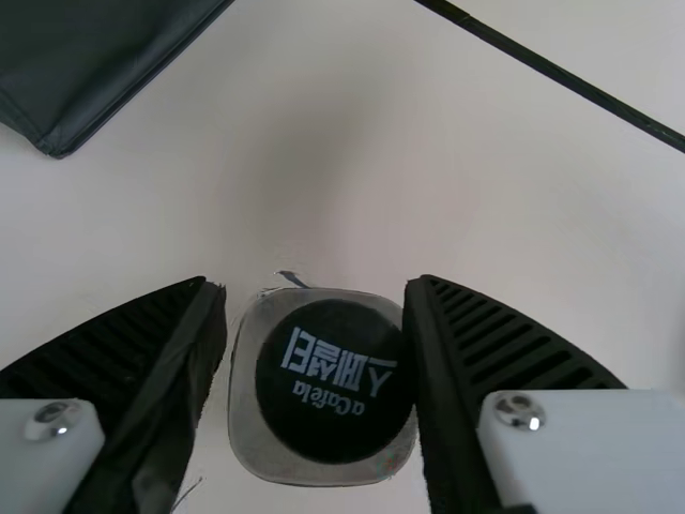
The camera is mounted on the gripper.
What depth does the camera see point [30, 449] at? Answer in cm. 6.1 cm
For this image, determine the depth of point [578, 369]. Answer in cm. 8.0 cm
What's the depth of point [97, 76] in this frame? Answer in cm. 27.0 cm
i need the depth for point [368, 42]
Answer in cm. 33.4 cm
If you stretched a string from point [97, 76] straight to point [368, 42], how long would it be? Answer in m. 0.199 m
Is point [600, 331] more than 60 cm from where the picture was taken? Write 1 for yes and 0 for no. 0
